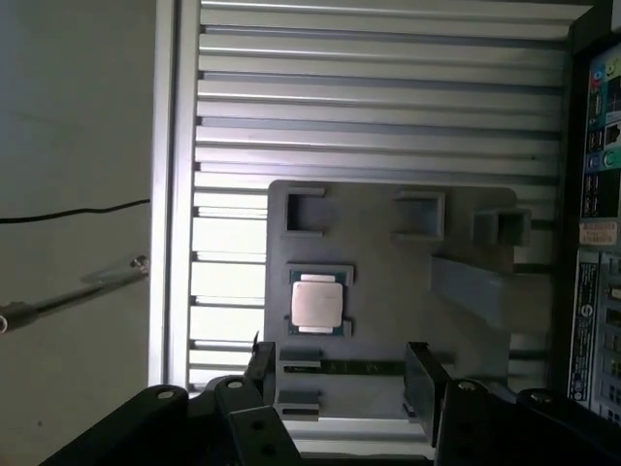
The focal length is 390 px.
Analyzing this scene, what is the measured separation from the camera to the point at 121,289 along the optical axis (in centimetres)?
119.2

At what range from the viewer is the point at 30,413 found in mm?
1203

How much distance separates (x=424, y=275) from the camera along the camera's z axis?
33.4 cm

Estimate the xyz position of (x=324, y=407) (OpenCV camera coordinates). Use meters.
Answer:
(0.012, 0.151, 0.341)

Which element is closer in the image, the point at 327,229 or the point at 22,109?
the point at 327,229

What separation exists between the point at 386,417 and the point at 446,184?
0.215m

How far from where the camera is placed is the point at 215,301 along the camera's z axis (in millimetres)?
344

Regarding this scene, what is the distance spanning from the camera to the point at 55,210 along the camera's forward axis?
1.189 m

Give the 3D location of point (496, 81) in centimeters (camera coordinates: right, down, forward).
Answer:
(16.3, -13.8, 33.5)

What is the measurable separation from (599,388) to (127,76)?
4.390 ft

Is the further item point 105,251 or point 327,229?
point 105,251

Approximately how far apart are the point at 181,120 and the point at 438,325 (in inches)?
11.34

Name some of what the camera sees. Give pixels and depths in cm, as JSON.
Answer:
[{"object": "cpu", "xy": [318, 302], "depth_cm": 32.0}]

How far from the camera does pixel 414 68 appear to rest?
33.5 centimetres

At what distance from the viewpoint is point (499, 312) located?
0.656ft

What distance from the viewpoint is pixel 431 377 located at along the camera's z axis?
117 millimetres

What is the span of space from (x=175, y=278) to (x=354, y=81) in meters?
0.236
